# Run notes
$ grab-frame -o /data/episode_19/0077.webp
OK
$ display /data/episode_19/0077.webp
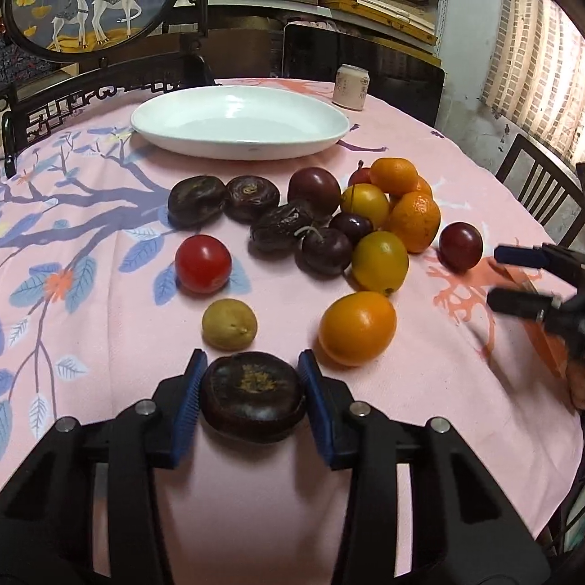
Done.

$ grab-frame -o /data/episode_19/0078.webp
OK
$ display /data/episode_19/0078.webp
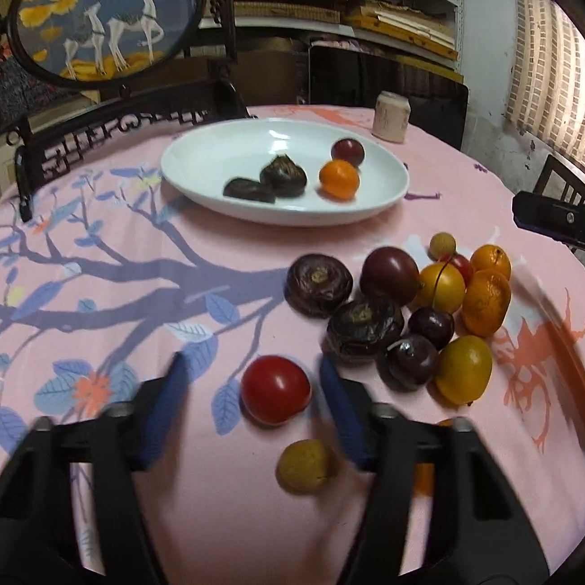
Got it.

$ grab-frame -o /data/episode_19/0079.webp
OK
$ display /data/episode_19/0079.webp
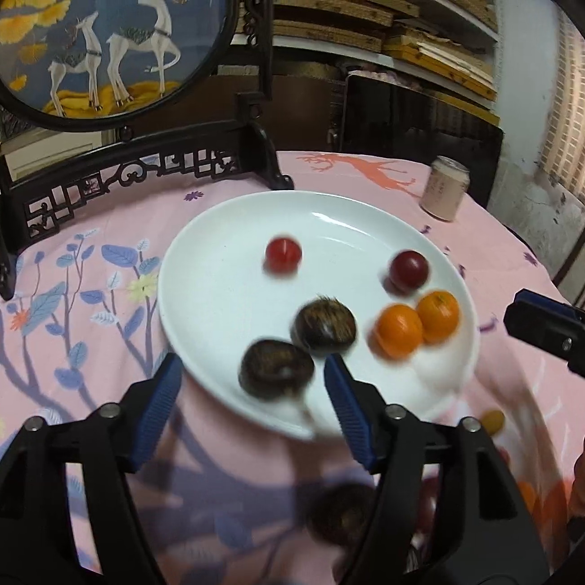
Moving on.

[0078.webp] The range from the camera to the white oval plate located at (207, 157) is 29.4 centimeters.
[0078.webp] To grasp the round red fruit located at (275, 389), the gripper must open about 3.1 centimeters.
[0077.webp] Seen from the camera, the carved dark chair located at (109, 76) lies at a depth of 31.1 centimeters.
